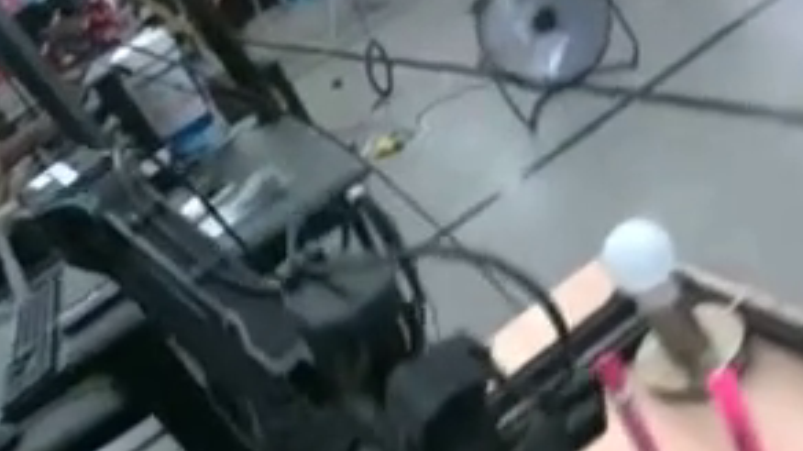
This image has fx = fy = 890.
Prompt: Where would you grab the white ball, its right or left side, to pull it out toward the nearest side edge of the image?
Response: right

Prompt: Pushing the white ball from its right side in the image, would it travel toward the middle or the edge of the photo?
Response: the middle

